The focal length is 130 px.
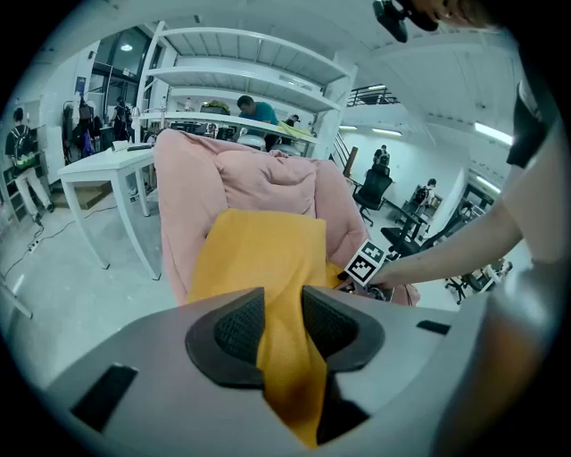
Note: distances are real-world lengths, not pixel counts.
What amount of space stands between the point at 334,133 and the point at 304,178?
4.561 feet

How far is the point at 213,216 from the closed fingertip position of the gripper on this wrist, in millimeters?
178

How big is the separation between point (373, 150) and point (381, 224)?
295.5 centimetres

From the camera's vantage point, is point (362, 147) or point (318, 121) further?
point (362, 147)

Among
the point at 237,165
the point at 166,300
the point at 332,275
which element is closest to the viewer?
the point at 237,165

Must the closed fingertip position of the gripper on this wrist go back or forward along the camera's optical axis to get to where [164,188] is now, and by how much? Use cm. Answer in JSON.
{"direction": "forward", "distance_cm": 4.2}

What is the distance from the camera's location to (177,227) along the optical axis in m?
0.15

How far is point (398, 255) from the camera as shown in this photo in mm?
1210

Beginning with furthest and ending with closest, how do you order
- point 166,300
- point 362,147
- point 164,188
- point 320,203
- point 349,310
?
point 362,147 > point 166,300 > point 320,203 > point 164,188 > point 349,310

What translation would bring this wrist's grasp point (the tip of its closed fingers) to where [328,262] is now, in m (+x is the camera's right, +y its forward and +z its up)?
(0.189, 0.441, -0.116)

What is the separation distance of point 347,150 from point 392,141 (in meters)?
1.55

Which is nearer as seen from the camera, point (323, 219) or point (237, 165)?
point (237, 165)

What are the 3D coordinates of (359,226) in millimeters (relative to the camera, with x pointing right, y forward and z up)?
(315, 507, -10)

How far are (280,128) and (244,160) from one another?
1.09 m

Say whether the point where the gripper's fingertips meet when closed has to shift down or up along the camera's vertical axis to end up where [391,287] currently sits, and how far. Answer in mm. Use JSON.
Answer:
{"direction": "down", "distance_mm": 106}

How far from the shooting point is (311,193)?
1.576 ft

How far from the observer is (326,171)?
20.44 inches

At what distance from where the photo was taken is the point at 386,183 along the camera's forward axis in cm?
210.3

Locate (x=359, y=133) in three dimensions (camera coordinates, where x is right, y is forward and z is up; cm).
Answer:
(286.3, 405.2, 337.0)

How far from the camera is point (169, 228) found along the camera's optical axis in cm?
14.8

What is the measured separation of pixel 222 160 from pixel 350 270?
1.298 ft

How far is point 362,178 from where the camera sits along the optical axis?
4156mm

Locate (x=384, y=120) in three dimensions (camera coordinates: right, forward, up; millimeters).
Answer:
(3229, 3041, 3324)

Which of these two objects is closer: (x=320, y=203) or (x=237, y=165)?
(x=237, y=165)

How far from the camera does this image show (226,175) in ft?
0.87

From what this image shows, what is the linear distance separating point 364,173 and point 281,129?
13.858 feet

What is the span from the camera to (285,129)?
43.12 inches
